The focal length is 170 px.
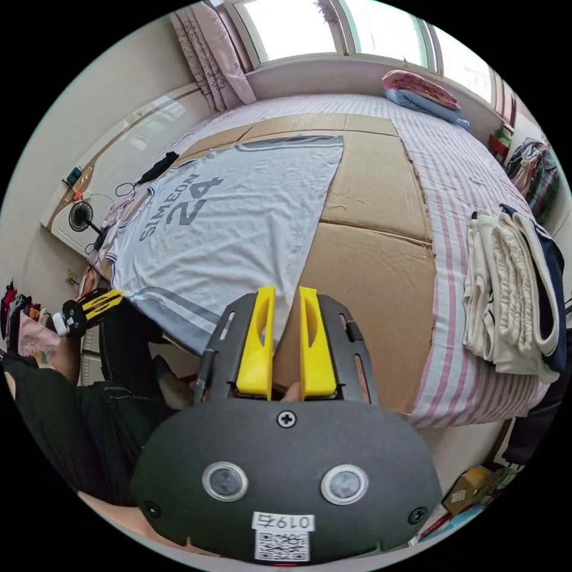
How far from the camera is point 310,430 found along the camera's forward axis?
0.132 feet

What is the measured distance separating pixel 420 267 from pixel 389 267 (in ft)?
0.202

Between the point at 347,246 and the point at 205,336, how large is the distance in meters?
0.304

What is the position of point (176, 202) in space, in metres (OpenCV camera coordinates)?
(-0.418, -0.333, 0.506)

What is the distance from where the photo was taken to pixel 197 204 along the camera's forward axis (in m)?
0.450

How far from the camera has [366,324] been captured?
0.761 feet

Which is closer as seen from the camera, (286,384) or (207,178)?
(286,384)

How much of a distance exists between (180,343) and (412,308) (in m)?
0.426

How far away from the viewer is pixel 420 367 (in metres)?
0.190

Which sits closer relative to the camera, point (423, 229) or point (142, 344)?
point (423, 229)

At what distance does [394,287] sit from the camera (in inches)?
9.36

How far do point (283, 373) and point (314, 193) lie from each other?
0.365 m

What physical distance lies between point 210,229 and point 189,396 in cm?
63.1

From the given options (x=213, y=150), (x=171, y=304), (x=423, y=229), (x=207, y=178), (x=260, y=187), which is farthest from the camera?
(x=213, y=150)

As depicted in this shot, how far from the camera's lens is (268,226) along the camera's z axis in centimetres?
33.3

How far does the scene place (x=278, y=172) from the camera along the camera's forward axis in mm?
410

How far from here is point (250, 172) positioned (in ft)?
1.466

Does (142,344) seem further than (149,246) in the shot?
Yes

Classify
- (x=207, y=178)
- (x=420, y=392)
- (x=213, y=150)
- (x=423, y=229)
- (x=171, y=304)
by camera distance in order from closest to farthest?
(x=420, y=392) → (x=423, y=229) → (x=171, y=304) → (x=207, y=178) → (x=213, y=150)

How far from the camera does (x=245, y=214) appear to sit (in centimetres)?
36.8

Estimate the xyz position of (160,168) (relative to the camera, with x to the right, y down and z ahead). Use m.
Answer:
(-0.909, -0.875, 0.813)

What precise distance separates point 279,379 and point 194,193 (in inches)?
24.59

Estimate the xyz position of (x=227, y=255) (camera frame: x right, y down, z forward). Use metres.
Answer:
(-0.122, -0.072, 0.333)
